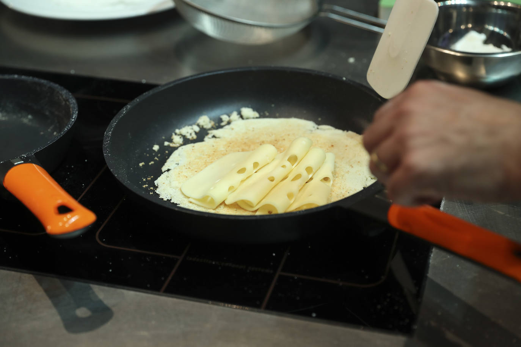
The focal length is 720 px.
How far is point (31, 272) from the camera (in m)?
0.687
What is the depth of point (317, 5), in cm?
103.6
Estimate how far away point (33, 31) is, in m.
1.122
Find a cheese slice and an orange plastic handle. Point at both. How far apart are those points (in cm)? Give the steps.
Cheese slice: at (225, 175), depth ≈ 75.0 cm
Orange plastic handle: at (46, 199), depth ≈ 64.1 cm
Offset across the image ≈ 15.6 cm
Depth offset = 75.0 - 64.1 = 10.9 cm
Straight-line distance = √(offset across the image² + depth offset²) = √(15.6² + 10.9²) = 19.0 cm
